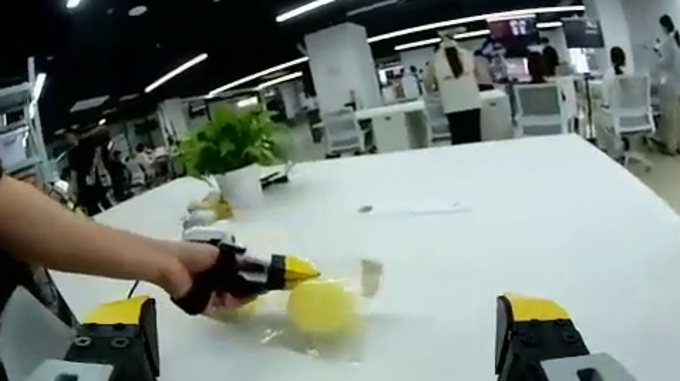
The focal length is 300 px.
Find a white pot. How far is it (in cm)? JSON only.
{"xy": [239, 185], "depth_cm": 90.6}
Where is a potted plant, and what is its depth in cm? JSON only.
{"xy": [239, 142], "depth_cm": 89.0}
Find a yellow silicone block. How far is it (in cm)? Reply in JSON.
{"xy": [320, 306], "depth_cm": 33.2}
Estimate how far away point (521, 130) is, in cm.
217.4
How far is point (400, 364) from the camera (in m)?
0.258
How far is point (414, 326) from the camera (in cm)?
31.0
